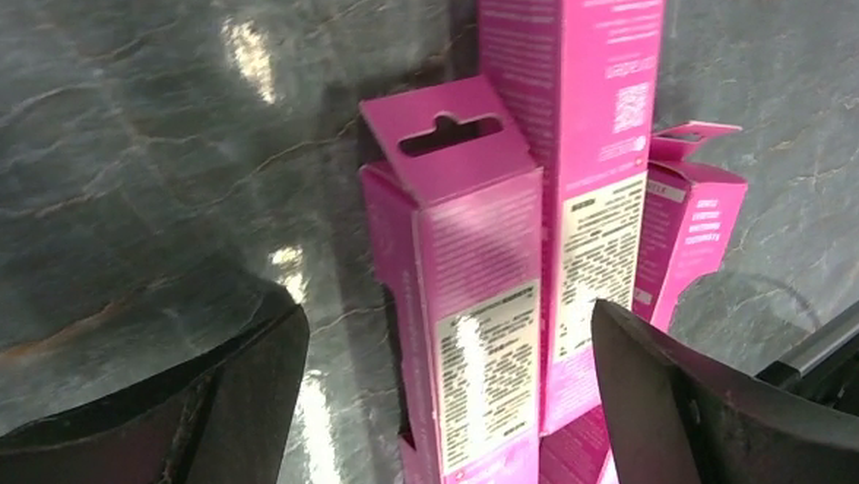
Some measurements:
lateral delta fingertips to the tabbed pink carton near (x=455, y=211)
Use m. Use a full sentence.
Centering the tool tip on the tabbed pink carton near (x=455, y=211) calls for a sideways translation of 0.002 m to the right.
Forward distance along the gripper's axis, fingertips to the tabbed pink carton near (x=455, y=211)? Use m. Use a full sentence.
To be level with the tabbed pink carton near (x=455, y=211), the gripper must still advance 0.007 m.
